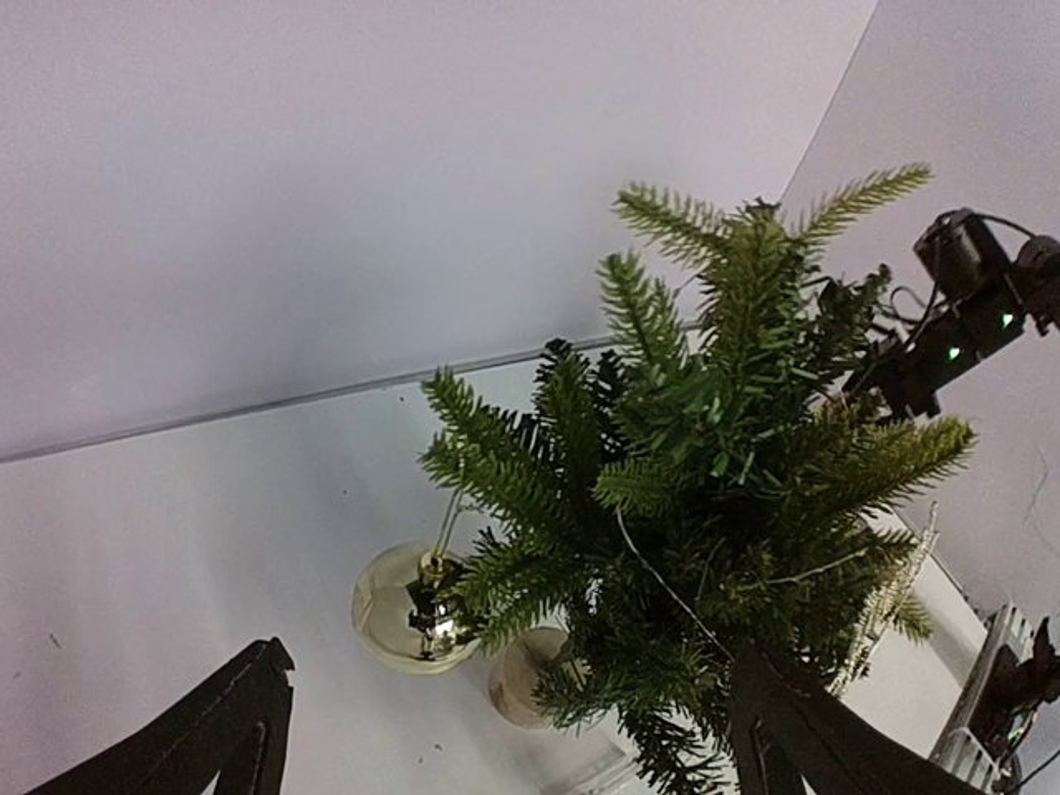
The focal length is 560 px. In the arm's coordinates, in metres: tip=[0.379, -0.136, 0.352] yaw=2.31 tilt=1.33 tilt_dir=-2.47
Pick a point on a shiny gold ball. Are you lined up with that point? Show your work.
Shiny gold ball: at (418, 630)
Going straight down, the gripper lands: below the picture
Gap right in the picture ≈ -0.008 m
Gap up in the picture ≈ 0.060 m
Picture right, in the arm's axes = (cos(yaw), sin(yaw)) = (cos(2.31), sin(2.31)) = (-0.674, 0.739)
Picture up, in the arm's axes = (-sin(yaw), cos(yaw)) = (-0.739, -0.674)
Move = gap right × picture right + gap up × picture up = -0.008 × (-0.674, 0.739) + 0.060 × (-0.739, -0.674) = (-0.039, -0.046) m
New position = tip + move = (0.379, -0.136) + (-0.039, -0.046) = (0.340, -0.182) m
Length of the move = √((-0.039)² + (-0.046)²) = 0.060 m
Lined up (within 0.02 m)? 0.060 ≥ 0.02, so no
